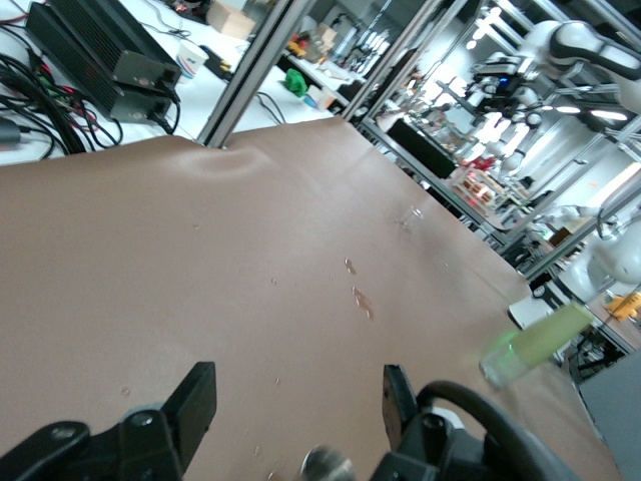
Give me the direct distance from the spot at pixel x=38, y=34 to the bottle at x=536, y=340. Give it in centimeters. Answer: 107.6 cm
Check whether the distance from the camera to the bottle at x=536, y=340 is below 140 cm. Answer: Yes
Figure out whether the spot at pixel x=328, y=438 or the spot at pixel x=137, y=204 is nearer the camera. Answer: The spot at pixel x=328, y=438
